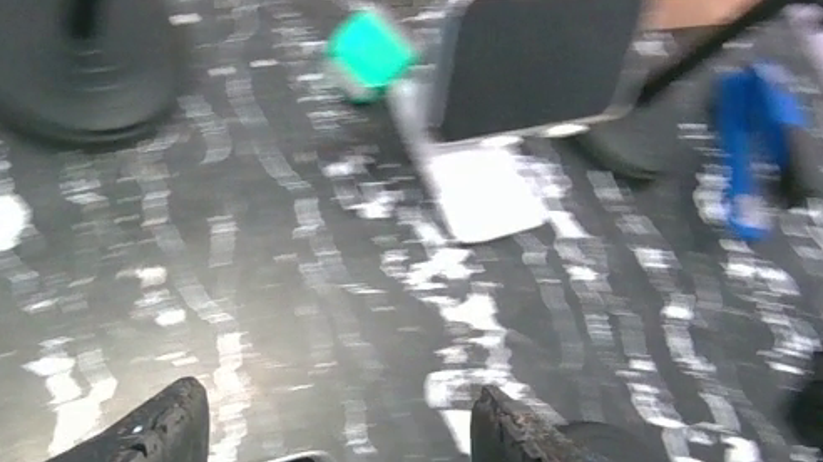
State whether the white stand at (487,200) lies to the right or left of the phone stand at (72,69) as seen in the image.
Right
Which way, up or down in the image, would the white stand at (487,200) have to slide to end up at the phone stand at (72,69)?
Up
Would going 0.6 meters forward take the gripper's fingertips beyond the white stand at (487,200)? Return a boolean.
True
Would a 0.5 meters advance of the gripper push its fingertips past the spot where they're even with the phone stand at (72,69)? Return a boolean.
True
